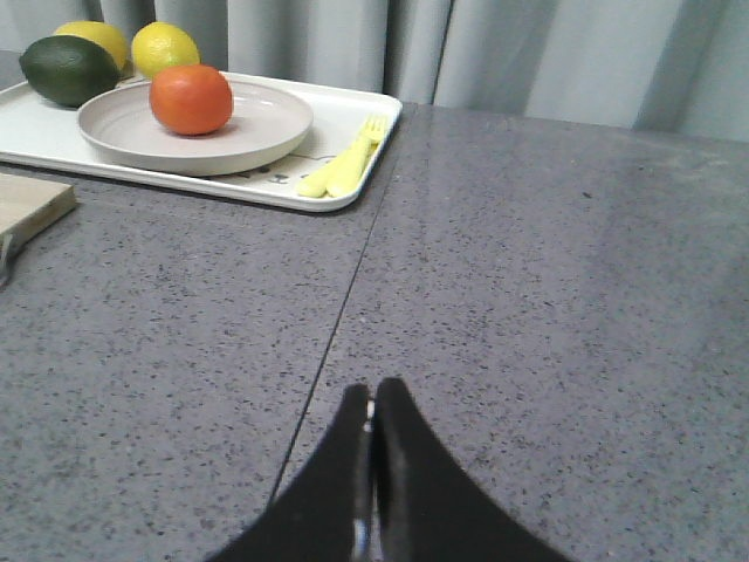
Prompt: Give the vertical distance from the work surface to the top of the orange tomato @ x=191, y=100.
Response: 2.4 in

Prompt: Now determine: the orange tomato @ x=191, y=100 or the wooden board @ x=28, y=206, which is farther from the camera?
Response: the orange tomato

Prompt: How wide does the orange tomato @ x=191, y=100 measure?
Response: 2.7 in

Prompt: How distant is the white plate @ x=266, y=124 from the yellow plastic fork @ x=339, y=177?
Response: 5.5 in

